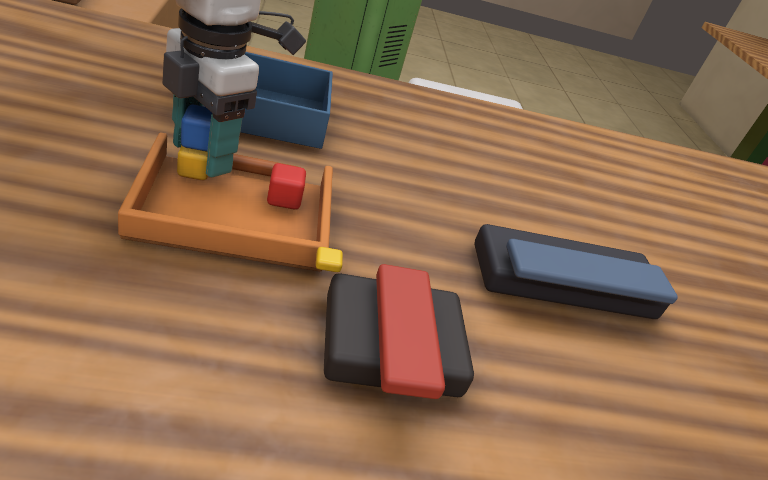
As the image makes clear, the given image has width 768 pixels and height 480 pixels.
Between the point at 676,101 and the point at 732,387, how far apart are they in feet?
12.565

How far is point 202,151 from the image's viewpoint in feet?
2.181

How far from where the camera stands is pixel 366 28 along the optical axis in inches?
49.81

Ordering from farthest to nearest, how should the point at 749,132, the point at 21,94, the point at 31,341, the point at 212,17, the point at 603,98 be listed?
the point at 603,98 → the point at 749,132 → the point at 21,94 → the point at 212,17 → the point at 31,341

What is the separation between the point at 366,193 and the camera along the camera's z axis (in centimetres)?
76.1

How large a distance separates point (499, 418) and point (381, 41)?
3.159 ft

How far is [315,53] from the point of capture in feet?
4.529

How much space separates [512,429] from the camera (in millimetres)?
531

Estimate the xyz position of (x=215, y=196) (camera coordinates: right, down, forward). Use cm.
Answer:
(-18.5, -4.8, 66.5)

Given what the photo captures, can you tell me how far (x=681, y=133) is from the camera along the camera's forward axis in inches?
139.14

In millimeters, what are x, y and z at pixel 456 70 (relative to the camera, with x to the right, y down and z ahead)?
(406, -950, 3390)

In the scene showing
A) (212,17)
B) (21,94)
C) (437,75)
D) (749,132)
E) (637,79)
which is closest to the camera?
(212,17)

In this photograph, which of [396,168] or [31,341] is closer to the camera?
[31,341]

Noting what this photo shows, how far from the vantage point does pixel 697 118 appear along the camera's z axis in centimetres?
375.0

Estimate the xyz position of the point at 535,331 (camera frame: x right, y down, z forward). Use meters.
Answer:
(0.160, 0.097, 0.640)

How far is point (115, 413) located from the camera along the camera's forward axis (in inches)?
17.62

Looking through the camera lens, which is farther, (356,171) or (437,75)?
(437,75)

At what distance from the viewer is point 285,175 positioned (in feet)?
2.176

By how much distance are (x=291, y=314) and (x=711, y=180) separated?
0.860 m

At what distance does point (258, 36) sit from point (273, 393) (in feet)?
9.350

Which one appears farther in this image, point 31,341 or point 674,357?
point 674,357

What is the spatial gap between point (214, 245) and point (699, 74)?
4.006 meters

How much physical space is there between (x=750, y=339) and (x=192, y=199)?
2.207 feet
